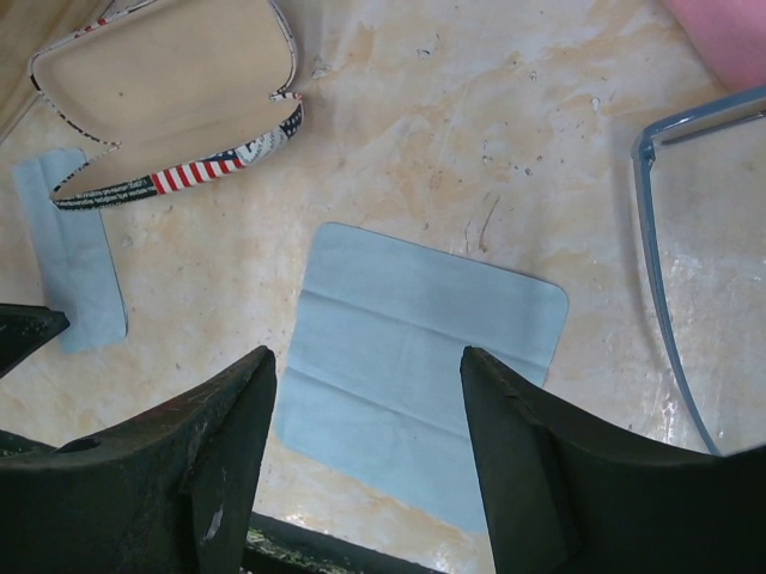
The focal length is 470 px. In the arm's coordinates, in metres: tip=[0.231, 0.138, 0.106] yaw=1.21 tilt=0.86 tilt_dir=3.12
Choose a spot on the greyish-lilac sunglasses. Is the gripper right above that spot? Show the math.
Greyish-lilac sunglasses: pixel (666, 239)
Where the gripper would land: (442, 318)
Gap right in the picture ≈ 0.098 m
Gap up in the picture ≈ 0.039 m
Picture right, in the arm's axes = (cos(yaw), sin(yaw)) = (cos(1.21), sin(1.21)) = (0.353, 0.936)
Picture up, in the arm's axes = (-sin(yaw), cos(yaw)) = (-0.936, 0.353)
Move = gap right × picture right + gap up × picture up = 0.098 × (0.353, 0.936) + 0.039 × (-0.936, 0.353) = (-0.002, 0.105) m
New position = tip + move = (0.231, 0.138) + (-0.002, 0.105) = (0.229, 0.243) m
Length of the move = √((-0.002)² + 0.105²) = 0.105 m
Lined up (within 0.02 m)? 0.105 ≥ 0.02, so no
